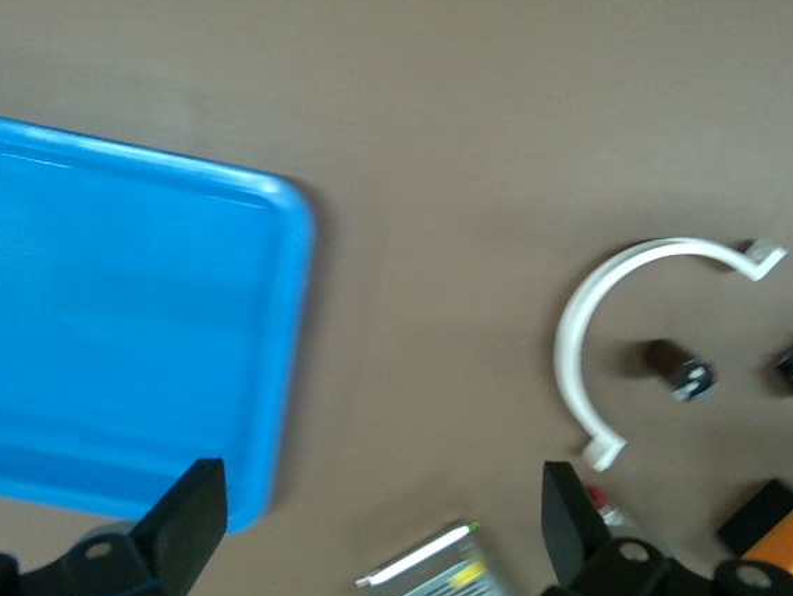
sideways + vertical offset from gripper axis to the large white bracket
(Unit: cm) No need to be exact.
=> right: 24 cm, up: 6 cm
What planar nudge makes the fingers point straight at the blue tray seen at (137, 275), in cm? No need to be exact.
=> left: 19 cm, up: 5 cm
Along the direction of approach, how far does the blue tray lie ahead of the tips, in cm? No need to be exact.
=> 22 cm
